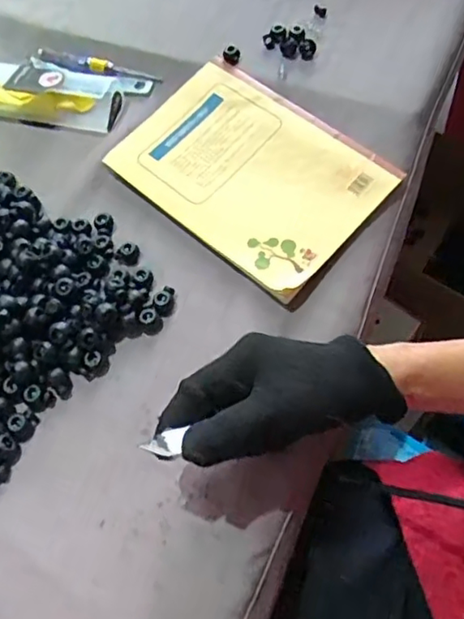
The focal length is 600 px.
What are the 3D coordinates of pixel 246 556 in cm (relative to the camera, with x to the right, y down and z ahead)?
(0.8, 14.2, 36.7)

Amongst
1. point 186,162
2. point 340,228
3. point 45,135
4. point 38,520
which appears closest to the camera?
point 38,520

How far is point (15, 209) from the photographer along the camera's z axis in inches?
18.61

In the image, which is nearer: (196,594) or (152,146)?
(196,594)

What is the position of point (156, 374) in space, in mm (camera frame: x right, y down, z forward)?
(-53, 44, 425)

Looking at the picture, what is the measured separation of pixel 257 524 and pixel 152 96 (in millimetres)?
378

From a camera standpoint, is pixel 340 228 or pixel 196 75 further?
pixel 196 75

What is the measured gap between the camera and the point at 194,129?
49.8cm

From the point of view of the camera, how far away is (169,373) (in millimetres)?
423

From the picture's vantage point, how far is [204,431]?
328 millimetres

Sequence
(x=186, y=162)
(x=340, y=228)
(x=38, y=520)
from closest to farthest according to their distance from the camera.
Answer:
(x=38, y=520) < (x=340, y=228) < (x=186, y=162)

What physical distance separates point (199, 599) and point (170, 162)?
31.4 centimetres

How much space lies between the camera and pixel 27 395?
0.417 meters

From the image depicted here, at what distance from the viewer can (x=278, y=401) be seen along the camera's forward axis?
334 mm

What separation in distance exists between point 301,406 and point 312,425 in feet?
0.047

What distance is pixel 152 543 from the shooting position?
376 millimetres

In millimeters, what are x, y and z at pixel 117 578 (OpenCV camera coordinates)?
(-67, 156, 371)

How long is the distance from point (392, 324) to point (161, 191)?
1.543ft

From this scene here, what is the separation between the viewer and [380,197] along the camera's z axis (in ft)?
1.491

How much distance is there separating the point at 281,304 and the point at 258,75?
0.733 feet

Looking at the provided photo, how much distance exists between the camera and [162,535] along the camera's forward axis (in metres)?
0.377

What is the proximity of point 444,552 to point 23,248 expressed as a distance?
1.165 feet

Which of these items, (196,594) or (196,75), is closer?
(196,594)
